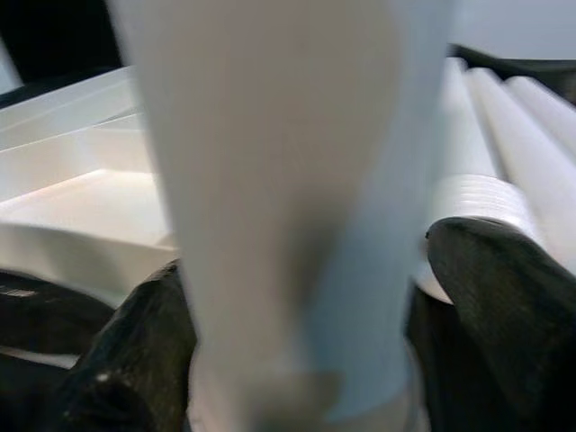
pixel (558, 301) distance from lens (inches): 2.4
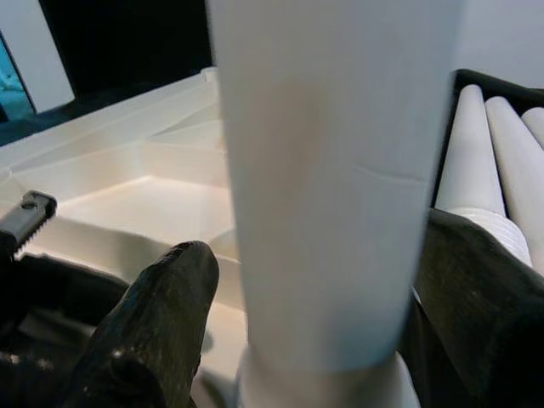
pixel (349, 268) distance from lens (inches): 2.4
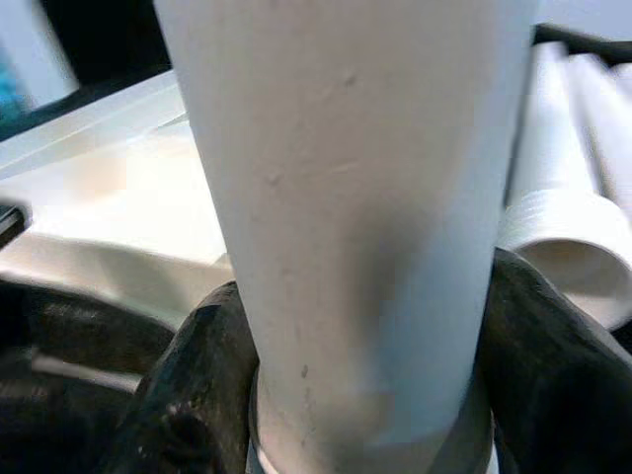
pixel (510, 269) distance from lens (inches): 2.8
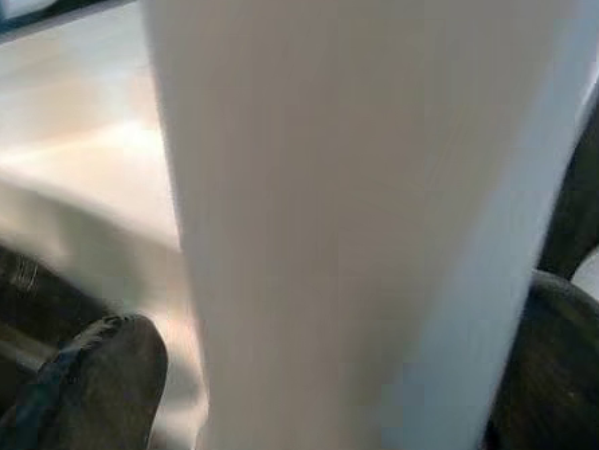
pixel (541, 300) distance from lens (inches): 3.0
